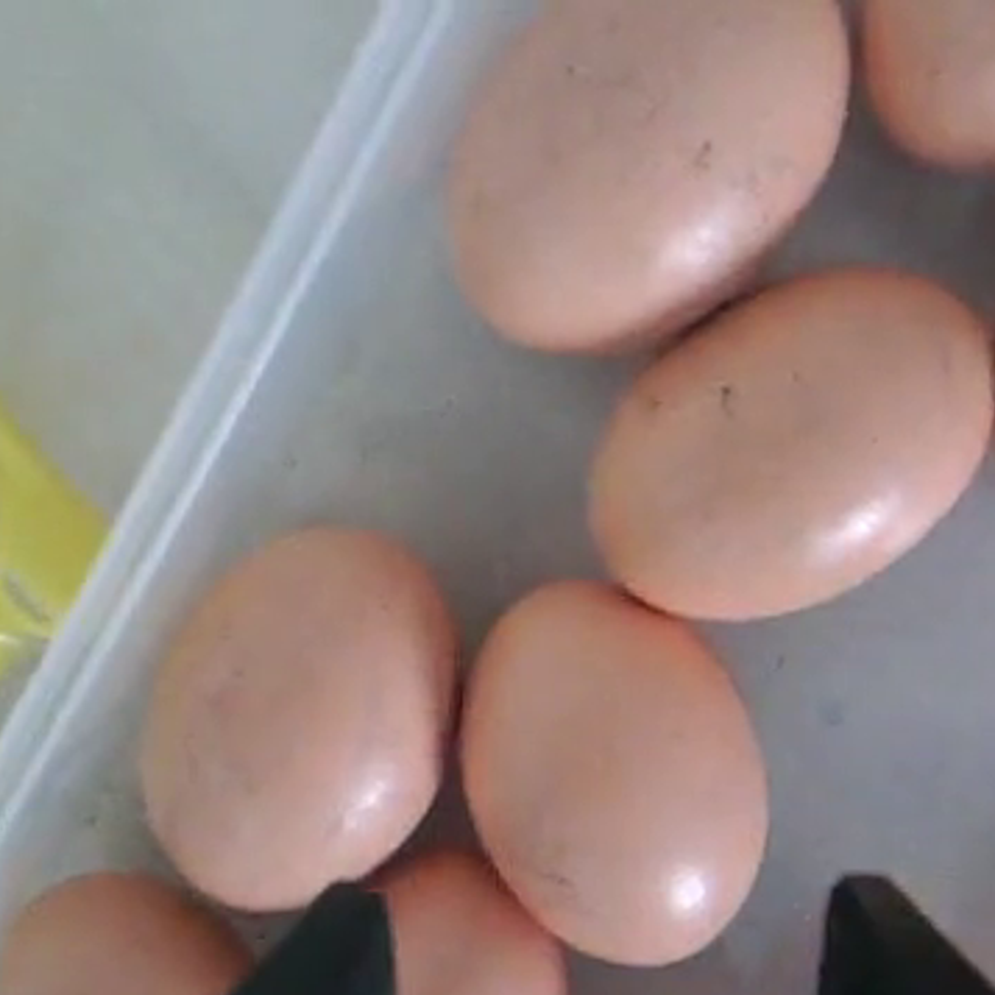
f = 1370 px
Query: How much more forward travel do the fingers need to be level with the single egg seen at (614, 773)? Roughly is fine.
Result: 5 centimeters
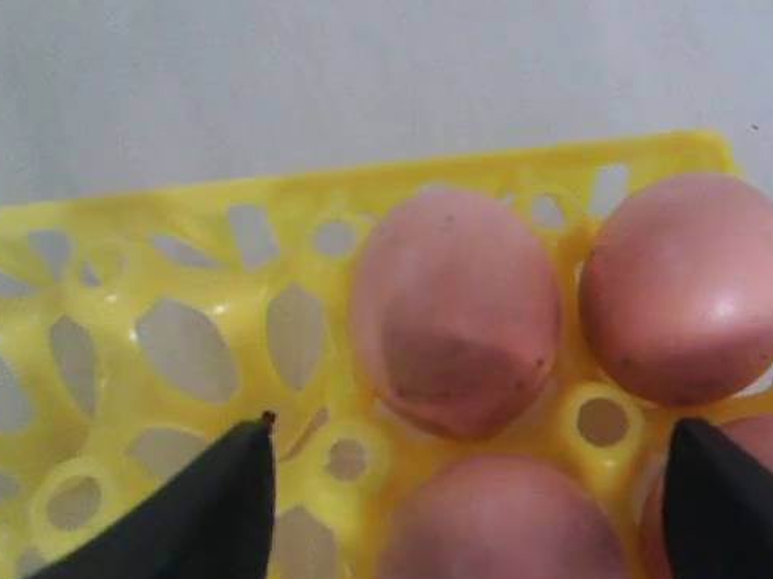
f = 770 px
Query: How much more forward travel do the fingers need to be level with the yellow tray seen at (166, 238)? Roughly is fine.
Result: 7 centimeters
